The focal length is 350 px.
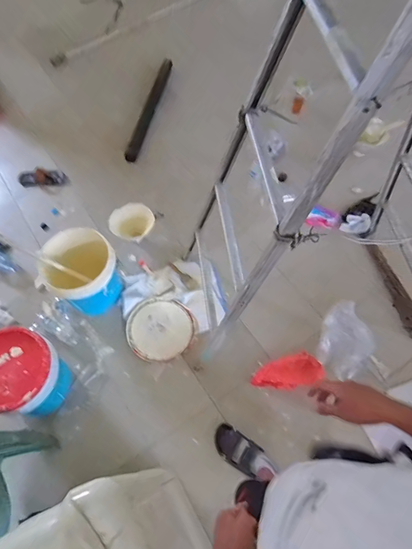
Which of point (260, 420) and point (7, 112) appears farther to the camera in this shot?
point (7, 112)

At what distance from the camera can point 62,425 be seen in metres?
1.261

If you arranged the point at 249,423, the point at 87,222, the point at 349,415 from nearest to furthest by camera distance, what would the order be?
the point at 349,415
the point at 249,423
the point at 87,222

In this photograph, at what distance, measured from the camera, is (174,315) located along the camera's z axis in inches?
58.54

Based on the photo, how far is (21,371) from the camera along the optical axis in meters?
1.119

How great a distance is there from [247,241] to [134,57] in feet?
4.702

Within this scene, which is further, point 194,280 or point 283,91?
point 283,91

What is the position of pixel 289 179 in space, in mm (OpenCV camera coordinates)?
(421, -477, 1847)

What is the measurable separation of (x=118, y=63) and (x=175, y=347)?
1754 millimetres

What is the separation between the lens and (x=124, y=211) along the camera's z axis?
157.7 centimetres

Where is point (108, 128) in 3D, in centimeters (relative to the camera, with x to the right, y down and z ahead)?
(-57.1, -84.4, 204.1)

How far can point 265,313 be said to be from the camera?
1.448m

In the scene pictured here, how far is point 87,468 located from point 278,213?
1104 millimetres

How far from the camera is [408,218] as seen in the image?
1.430 m

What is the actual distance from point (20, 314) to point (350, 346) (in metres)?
1.403

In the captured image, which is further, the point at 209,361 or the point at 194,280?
the point at 194,280

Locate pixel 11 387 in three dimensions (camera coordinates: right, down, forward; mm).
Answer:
(-639, 373, 1086)

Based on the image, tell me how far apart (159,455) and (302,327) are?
2.445 feet

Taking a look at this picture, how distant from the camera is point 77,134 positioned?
6.756 feet

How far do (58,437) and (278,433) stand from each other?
82.3 centimetres

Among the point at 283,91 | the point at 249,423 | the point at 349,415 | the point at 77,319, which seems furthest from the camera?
the point at 283,91

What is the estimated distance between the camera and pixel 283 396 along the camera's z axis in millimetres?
1377

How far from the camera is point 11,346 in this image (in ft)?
3.781
